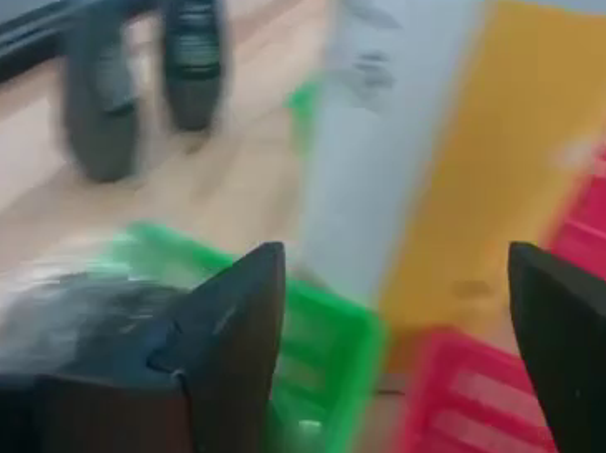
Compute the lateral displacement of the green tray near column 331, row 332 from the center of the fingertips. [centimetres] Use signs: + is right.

-2.0

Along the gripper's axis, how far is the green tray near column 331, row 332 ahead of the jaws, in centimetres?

8.4

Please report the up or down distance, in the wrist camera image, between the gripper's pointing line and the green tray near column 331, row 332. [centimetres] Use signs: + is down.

7.9

